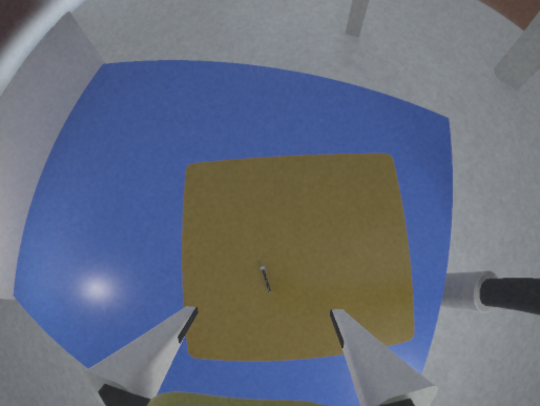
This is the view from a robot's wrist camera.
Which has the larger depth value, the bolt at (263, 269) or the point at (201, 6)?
point at (201, 6)
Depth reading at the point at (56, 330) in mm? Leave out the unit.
375
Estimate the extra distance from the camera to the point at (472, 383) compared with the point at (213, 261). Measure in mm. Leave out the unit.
338
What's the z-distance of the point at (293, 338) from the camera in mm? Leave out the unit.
360
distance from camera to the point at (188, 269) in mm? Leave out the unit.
402
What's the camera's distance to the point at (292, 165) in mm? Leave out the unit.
442
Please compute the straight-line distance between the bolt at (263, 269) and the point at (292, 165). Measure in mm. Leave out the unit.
194
